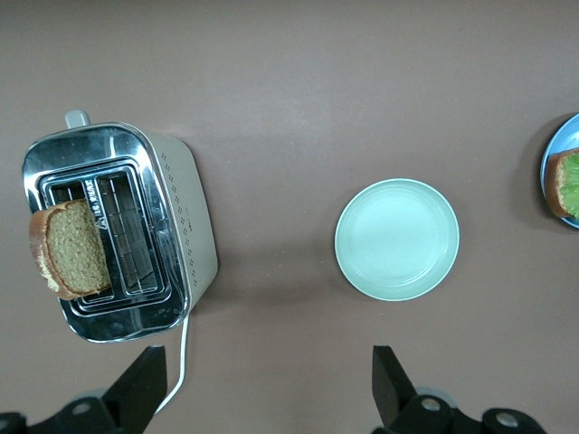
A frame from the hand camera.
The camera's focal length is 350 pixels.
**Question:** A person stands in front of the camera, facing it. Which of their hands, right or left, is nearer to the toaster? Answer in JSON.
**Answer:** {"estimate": "right"}

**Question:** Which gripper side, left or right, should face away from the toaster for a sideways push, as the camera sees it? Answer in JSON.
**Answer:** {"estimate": "right"}

